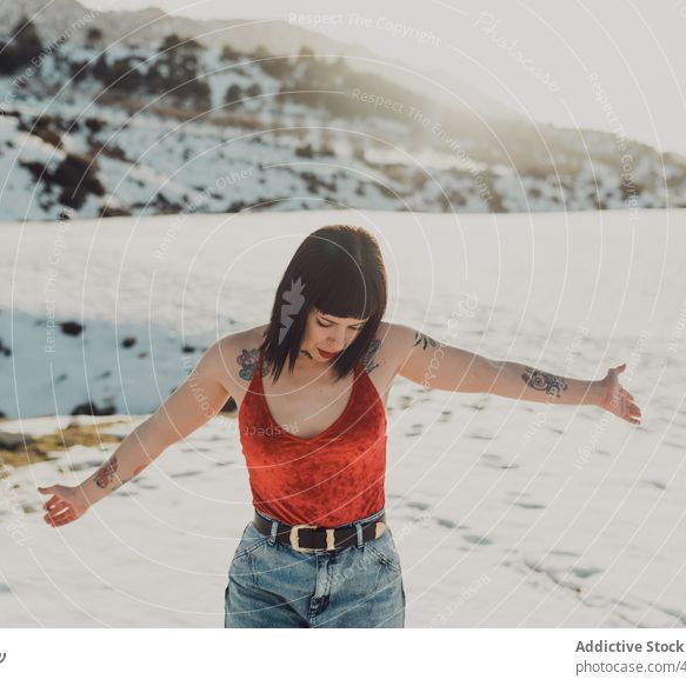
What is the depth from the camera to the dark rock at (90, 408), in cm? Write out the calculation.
Opposite edges: (71, 410), (116, 410)
Real size across the line of sight ≈ 35.9 cm
Apparent size = 116 - 71 = 45 px
Focal length ≈ 830 px
Depth = focal length * real size / apparent size = 830 * 35.9 / 45 = 662.2 cm
